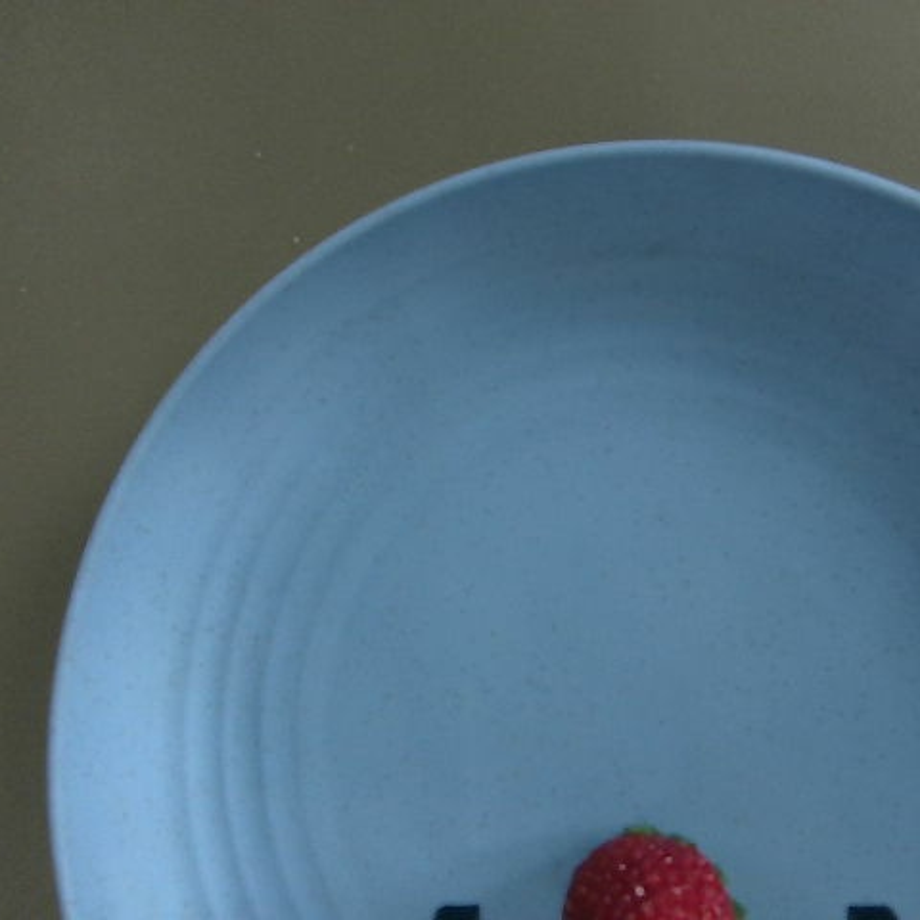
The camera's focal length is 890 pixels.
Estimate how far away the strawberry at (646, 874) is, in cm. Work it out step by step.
Physical span ≈ 2.8 cm
Opposite edges: (574, 874), (721, 874)
Apparent span = 721 - 574 = 147 px
Depth = focal length · physical span / apparent span = 890 · 2.8 / 147 = 17.0 cm
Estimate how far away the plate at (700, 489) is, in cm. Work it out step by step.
Physical span ≈ 13.1 cm
Opposite edges: (622, 144), (622, 825)
Apparent span = 825 - 144 = 681 px
Depth = focal length · physical span / apparent span = 890 · 13.1 / 681 = 17.1 cm
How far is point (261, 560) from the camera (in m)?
0.189
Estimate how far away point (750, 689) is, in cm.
17.4
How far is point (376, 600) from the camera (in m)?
0.191
